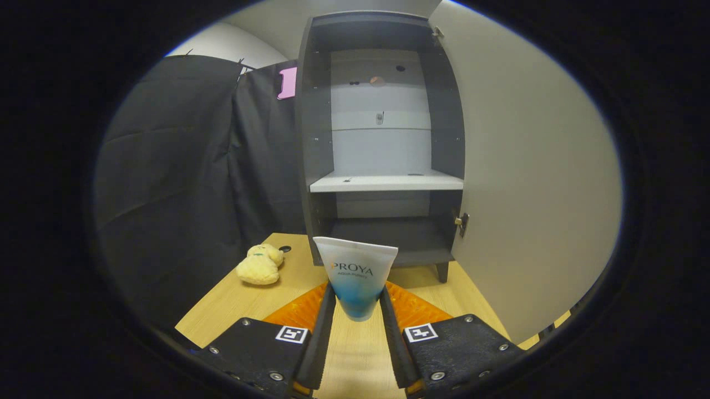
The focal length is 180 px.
Is distance camera to the small knob seen at (459, 222) smaller than 0.086 m?

No.

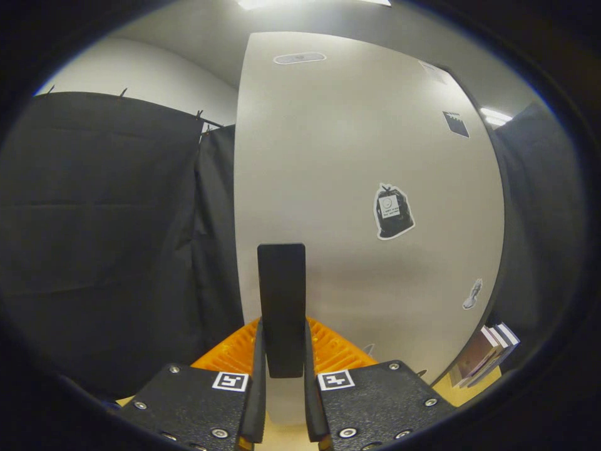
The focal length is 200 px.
Is distance camera to the spot at (151, 212) smaller than 0.7 m?

Yes.

